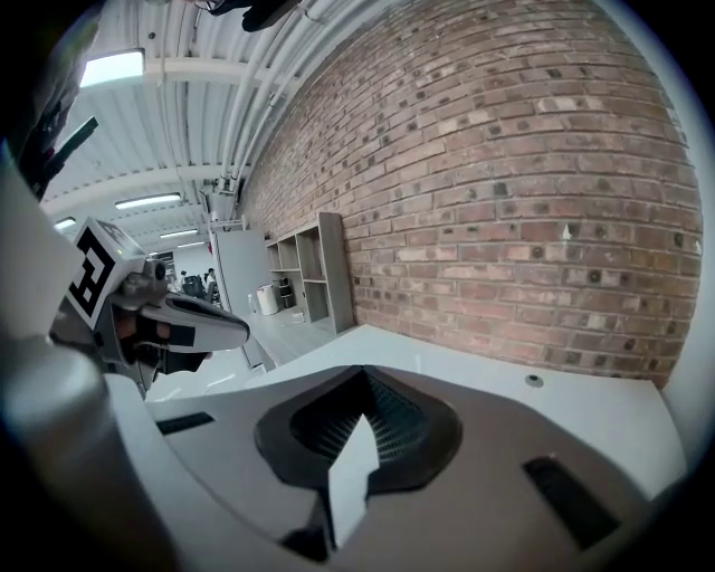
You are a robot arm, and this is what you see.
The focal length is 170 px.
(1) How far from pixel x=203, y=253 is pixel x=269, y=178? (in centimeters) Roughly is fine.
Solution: 469 centimeters
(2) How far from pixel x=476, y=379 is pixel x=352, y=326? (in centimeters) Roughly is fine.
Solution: 63 centimeters
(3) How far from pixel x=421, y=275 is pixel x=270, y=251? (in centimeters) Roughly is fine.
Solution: 122 centimeters
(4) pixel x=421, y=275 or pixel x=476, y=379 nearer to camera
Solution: Pixel x=476, y=379
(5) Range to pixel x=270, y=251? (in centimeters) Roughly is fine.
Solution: 129 centimeters
